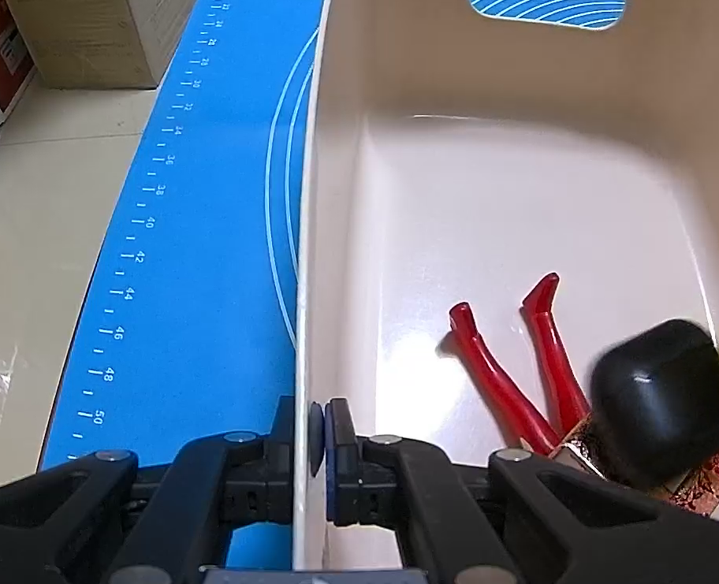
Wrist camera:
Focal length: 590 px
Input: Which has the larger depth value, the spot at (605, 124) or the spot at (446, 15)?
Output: the spot at (605, 124)
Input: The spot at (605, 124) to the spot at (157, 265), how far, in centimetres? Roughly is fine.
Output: around 24 cm
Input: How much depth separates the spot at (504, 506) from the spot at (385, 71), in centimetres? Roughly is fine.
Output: around 19 cm
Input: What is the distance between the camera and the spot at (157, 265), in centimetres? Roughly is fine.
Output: around 25 cm
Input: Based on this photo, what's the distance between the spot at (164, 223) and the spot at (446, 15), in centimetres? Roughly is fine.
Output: around 17 cm
